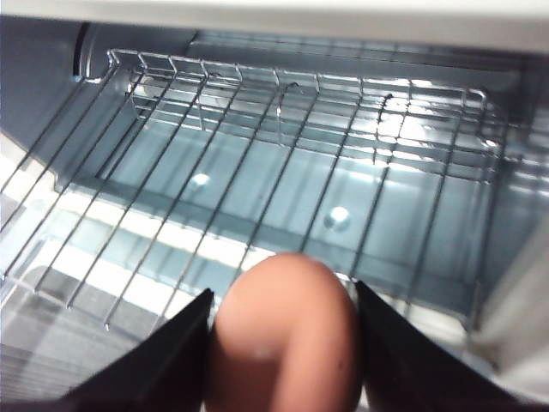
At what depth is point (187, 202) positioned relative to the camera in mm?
267

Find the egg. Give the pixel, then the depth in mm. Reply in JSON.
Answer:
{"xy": [287, 339], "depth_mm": 91}

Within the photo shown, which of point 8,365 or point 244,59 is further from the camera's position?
point 244,59

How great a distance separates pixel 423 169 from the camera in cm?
24.1

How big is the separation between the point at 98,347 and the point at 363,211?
0.603 feet

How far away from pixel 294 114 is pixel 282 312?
208 millimetres

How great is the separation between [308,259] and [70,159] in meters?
0.226

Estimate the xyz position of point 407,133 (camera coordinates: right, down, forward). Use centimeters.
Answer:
(8.3, -4.7, 25.4)

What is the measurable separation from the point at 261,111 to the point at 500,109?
0.160 metres

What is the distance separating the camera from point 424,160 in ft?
0.798

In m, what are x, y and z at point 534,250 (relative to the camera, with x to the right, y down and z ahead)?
(0.081, 0.014, 0.124)

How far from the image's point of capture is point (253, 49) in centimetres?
32.4

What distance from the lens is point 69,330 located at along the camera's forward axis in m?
0.251

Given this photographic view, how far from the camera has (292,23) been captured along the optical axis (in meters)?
0.089

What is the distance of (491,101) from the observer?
24.7 centimetres

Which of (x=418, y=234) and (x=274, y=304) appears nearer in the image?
(x=274, y=304)

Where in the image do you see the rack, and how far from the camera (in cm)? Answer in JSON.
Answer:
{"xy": [258, 190], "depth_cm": 26.1}

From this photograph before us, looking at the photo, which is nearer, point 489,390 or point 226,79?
point 489,390

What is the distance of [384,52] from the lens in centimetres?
28.9
